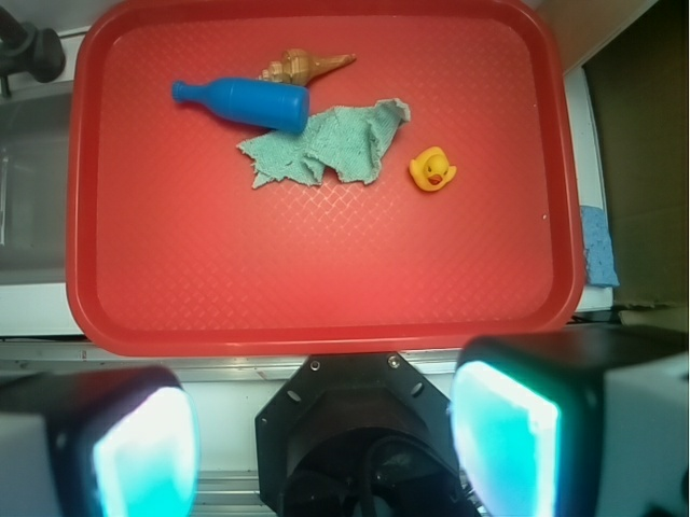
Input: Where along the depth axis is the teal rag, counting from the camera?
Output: About 0.278 metres.
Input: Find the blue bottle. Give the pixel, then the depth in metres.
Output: column 243, row 102, 0.263 metres
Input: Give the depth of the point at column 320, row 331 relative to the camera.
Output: About 0.279 metres.
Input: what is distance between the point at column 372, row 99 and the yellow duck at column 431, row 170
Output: About 0.079 metres.
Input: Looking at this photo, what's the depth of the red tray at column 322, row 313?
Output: About 0.282 metres.
